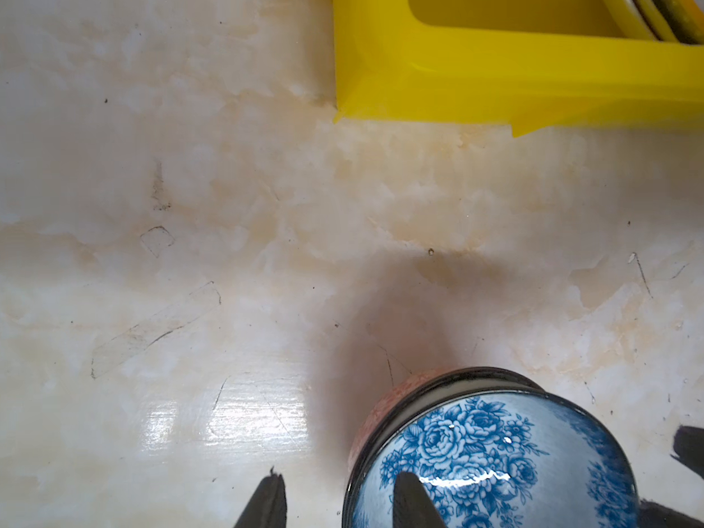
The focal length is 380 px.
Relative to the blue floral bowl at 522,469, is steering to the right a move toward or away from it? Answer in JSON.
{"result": "toward"}
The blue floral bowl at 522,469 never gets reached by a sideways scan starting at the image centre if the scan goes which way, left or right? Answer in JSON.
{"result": "left"}
